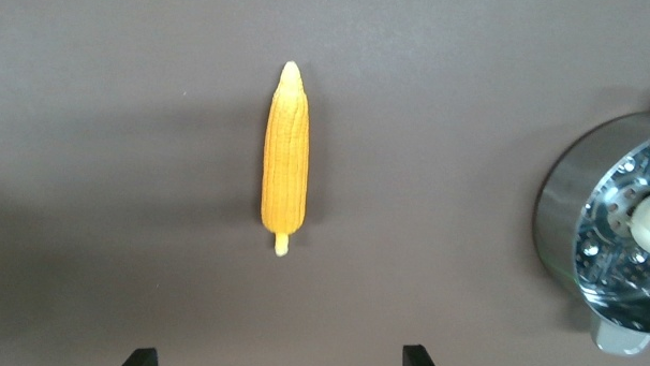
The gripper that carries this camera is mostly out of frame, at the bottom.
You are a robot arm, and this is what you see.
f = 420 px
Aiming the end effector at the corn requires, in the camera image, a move up.
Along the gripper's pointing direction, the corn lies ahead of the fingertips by 27.8 cm.
